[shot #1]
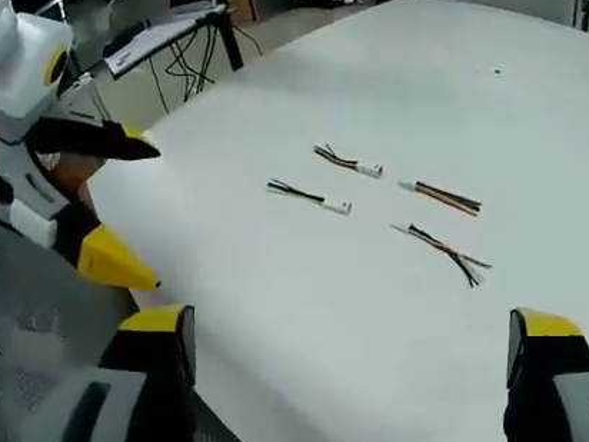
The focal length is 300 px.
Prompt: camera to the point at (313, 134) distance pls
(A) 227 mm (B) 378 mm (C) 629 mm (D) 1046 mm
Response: (B)

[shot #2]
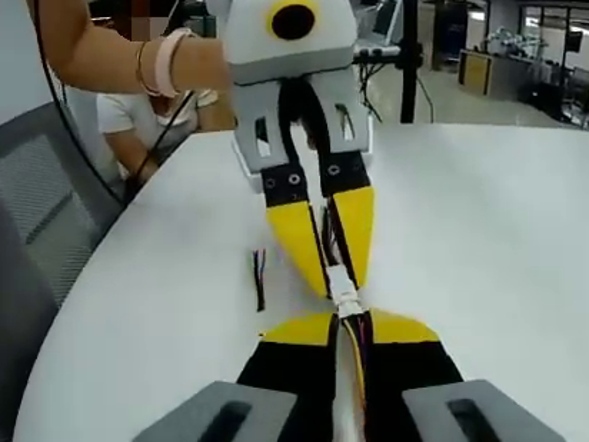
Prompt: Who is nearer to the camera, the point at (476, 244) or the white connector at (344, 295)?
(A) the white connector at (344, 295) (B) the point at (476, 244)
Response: (A)

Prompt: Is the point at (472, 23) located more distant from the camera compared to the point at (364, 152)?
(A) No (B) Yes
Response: (B)

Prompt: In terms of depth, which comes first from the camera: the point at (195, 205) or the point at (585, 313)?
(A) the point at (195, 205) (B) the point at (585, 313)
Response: (B)

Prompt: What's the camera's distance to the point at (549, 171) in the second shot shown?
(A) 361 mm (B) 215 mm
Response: (A)

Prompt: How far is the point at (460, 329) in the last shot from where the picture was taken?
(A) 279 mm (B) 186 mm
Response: (B)

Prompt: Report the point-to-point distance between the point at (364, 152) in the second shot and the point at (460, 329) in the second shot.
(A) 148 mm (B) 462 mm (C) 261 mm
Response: (A)

